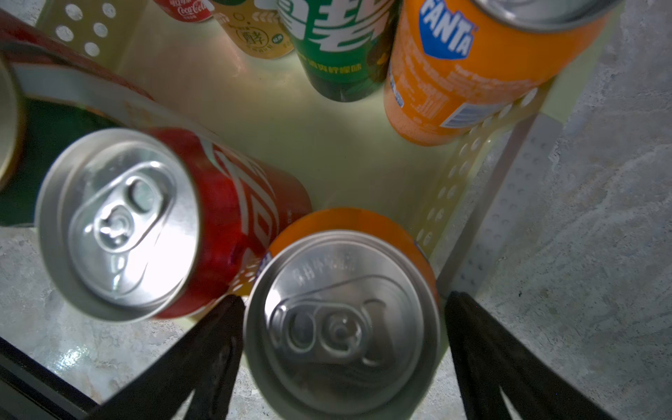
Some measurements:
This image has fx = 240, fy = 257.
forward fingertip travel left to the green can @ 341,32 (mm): 72
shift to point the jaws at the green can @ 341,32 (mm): 1 to the left, 107 up
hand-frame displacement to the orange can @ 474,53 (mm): 45 to the right, 96 up, 31 forward
